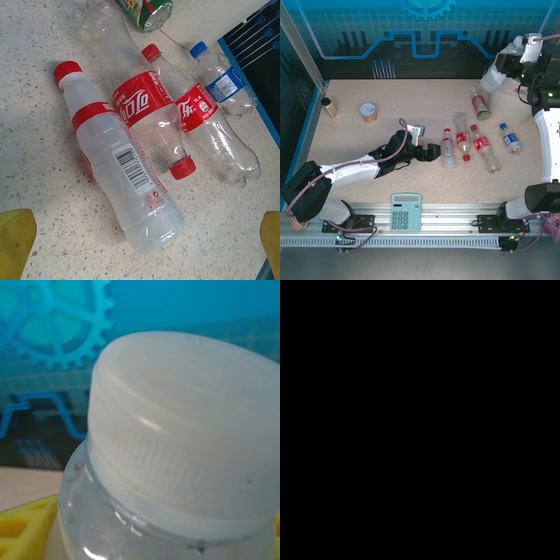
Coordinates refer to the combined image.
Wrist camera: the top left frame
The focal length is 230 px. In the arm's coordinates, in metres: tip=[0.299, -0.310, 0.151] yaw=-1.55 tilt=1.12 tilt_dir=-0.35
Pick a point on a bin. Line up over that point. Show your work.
Bin: at (208, 17)
Where the gripper would land: (51, 246)
Offset right in the picture: about 0.165 m
Offset up in the picture: about 0.361 m
Picture right, in the arm's axes = (cos(yaw), sin(yaw)) = (cos(-1.55), sin(-1.55)) = (0.021, -1.000)
Picture up, in the arm's axes = (-sin(yaw), cos(yaw)) = (1.000, 0.021)
Move = offset right * picture right + offset up * picture up = 0.165 * (0.021, -1.000) + 0.361 * (1.000, 0.021) = (0.364, -0.157) m
Target = tip + move = (0.299, -0.310) + (0.364, -0.157) = (0.663, -0.467) m
Length of the move = sqrt(0.364^2 + (-0.157)^2) = 0.396 m
Lined up before the move (within 0.02 m)? 0.396 >= 0.02, so no
